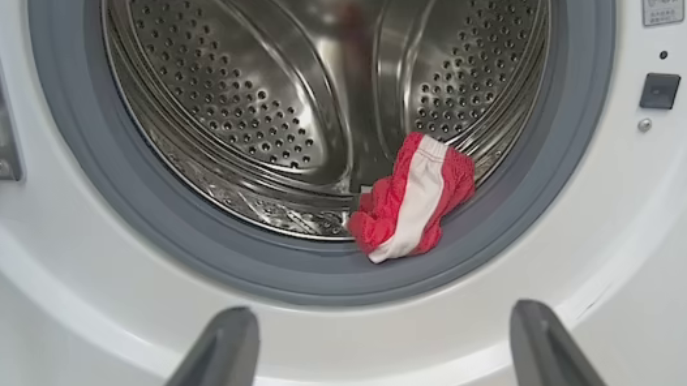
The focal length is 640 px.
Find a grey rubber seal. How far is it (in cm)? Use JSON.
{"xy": [284, 269], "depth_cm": 43.7}
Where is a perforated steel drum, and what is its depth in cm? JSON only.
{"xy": [326, 1], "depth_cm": 68.0}
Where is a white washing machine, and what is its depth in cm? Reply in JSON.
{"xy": [35, 18], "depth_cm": 33.7}
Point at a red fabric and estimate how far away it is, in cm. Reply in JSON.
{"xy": [372, 223], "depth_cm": 46.1}
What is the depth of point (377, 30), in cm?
69.5
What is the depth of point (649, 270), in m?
0.44
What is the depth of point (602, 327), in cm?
45.7
